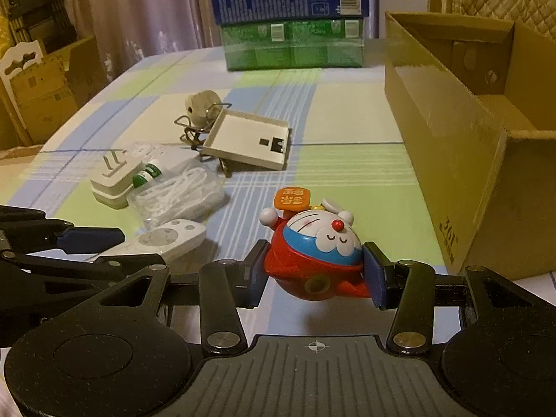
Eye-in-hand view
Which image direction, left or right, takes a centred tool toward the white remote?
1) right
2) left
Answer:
2) left
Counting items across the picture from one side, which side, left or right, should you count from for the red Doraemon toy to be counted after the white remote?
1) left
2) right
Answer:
1) left
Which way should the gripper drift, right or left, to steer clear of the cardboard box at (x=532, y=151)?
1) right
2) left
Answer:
2) left
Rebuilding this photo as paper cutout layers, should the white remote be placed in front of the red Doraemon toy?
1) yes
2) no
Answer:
2) no
